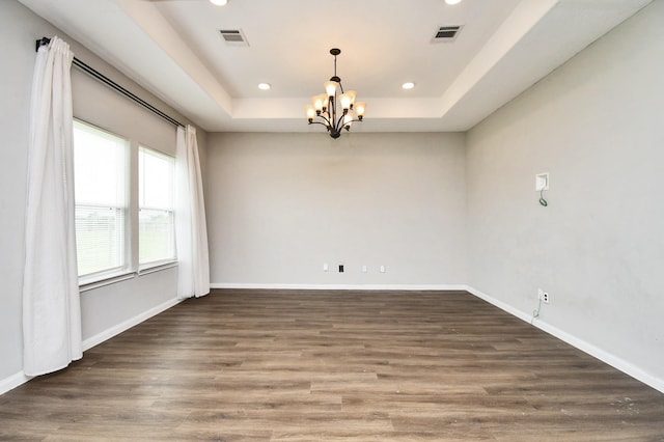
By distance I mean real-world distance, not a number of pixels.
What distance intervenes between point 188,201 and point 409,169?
12.3 ft

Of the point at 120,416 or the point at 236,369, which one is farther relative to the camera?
the point at 236,369

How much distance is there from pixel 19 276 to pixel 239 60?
9.75 feet

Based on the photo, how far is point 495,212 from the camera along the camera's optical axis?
4.28 meters

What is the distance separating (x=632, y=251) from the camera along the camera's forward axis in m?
2.29

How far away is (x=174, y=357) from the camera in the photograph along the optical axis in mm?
2574

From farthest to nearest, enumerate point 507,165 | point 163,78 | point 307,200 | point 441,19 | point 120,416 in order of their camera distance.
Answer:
point 307,200
point 507,165
point 163,78
point 441,19
point 120,416

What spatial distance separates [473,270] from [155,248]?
198 inches

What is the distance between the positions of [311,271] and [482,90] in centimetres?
379

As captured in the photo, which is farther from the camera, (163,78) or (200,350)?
(163,78)

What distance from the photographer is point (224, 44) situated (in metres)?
3.14

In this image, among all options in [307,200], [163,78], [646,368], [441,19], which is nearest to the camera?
[646,368]

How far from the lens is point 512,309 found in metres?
3.82

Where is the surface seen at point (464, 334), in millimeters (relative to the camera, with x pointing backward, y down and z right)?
(-3115, 1241, 1445)

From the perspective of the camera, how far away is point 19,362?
211 centimetres

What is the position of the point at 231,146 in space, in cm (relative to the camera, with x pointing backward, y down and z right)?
(-526, -137, -185)

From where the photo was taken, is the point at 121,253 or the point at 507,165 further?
the point at 507,165

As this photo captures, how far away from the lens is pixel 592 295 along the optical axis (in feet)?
8.72

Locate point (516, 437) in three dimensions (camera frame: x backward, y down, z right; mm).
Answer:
(-1609, 1221, 1039)

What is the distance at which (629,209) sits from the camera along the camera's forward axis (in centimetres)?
232

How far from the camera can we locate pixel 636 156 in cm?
227

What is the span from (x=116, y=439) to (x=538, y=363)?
10.2 feet

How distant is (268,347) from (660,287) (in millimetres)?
3202
